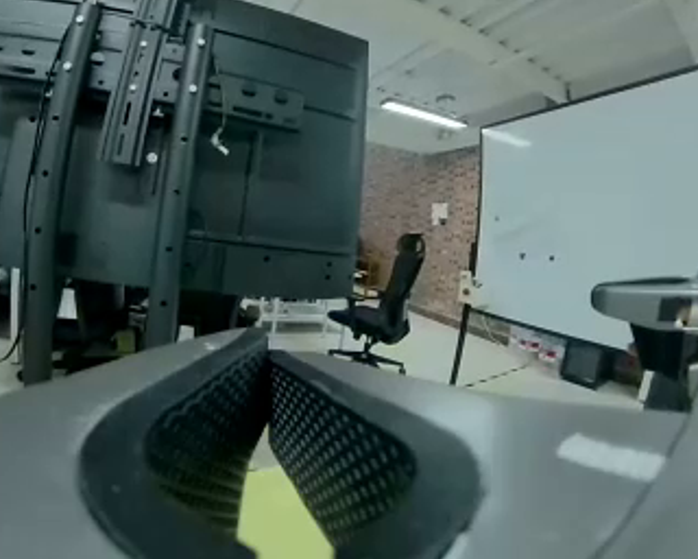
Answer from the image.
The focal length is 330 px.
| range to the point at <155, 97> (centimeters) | 43.0 |
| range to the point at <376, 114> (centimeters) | 391.1 |
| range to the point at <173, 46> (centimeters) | 42.1 |
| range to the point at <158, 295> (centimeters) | 46.5 |
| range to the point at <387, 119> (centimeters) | 402.8 |
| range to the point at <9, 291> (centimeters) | 154.1 |
